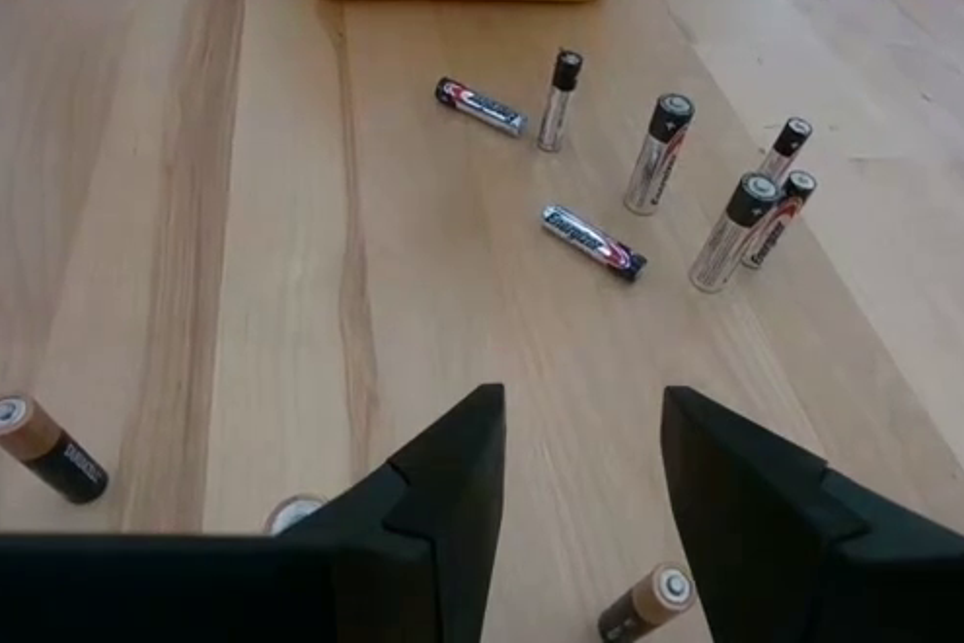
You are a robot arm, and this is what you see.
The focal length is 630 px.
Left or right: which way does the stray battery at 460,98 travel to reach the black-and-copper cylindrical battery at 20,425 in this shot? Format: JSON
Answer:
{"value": "left"}
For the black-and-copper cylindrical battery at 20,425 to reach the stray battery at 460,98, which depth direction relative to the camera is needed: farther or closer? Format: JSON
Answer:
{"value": "farther"}
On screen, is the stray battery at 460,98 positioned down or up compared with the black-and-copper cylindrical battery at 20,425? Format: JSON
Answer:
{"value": "up"}
